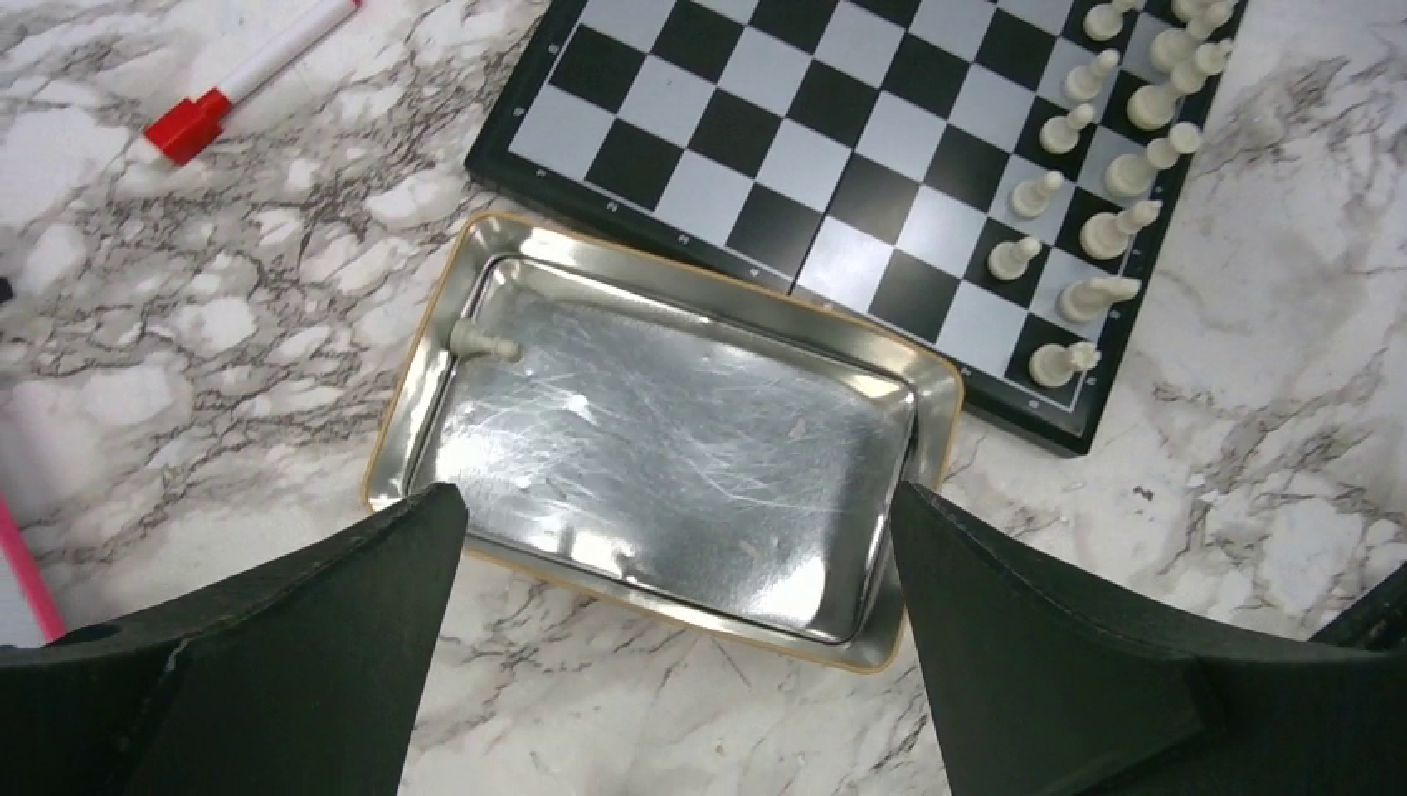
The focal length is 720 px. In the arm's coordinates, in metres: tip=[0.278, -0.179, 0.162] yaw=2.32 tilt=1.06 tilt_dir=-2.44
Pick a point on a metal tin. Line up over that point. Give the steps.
Metal tin: pixel (676, 456)
Spot straight below the gripper: (656, 517)
Offset right in the picture ≈ 0.008 m
Offset up in the picture ≈ 0.024 m
Picture right, in the arm's axes = (cos(yaw), sin(yaw)) = (cos(2.32), sin(2.32)) = (-0.681, 0.732)
Picture up, in the arm's axes = (-sin(yaw), cos(yaw)) = (-0.732, -0.681)
Move = offset right * picture right + offset up * picture up = 0.008 * (-0.681, 0.732) + 0.024 * (-0.732, -0.681) = (-0.023, -0.010) m
Goal = tip + move = (0.278, -0.179) + (-0.023, -0.010) = (0.255, -0.189) m
Distance to move = sqrt((-0.023)^2 + (-0.010)^2) = 0.025 m
Lined up to begin with (within 0.02 m)? 0.025 >= 0.02, so no
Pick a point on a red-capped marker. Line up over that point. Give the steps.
Red-capped marker: pixel (183, 131)
Spot straight below the gripper: (656, 517)
Offset right in the picture ≈ -0.190 m
Offset up in the picture ≈ 0.151 m
Picture right, in the arm's axes = (cos(yaw), sin(yaw)) = (cos(2.32), sin(2.32)) = (-0.681, 0.732)
Picture up, in the arm's axes = (-sin(yaw), cos(yaw)) = (-0.732, -0.681)
Move = offset right * picture right + offset up * picture up = -0.190 * (-0.681, 0.732) + 0.151 * (-0.732, -0.681) = (0.019, -0.242) m
Goal = tip + move = (0.278, -0.179) + (0.019, -0.242) = (0.297, -0.421) m
Distance to move = sqrt(0.019^2 + (-0.242)^2) = 0.243 m
Lined up to begin with (within 0.02 m)? 0.243 >= 0.02, so no
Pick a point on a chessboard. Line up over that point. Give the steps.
Chessboard: pixel (788, 141)
Spot straight below the gripper: (656, 517)
Offset right in the picture ≈ 0.053 m
Offset up in the picture ≈ 0.155 m
Picture right, in the arm's axes = (cos(yaw), sin(yaw)) = (cos(2.32), sin(2.32)) = (-0.681, 0.732)
Picture up, in the arm's axes = (-sin(yaw), cos(yaw)) = (-0.732, -0.681)
Move = offset right * picture right + offset up * picture up = 0.053 * (-0.681, 0.732) + 0.155 * (-0.732, -0.681) = (-0.150, -0.067) m
Goal = tip + move = (0.278, -0.179) + (-0.150, -0.067) = (0.128, -0.246) m
Distance to move = sqrt((-0.150)^2 + (-0.067)^2) = 0.164 m
Lined up to begin with (within 0.02 m)? 0.164 >= 0.02, so no
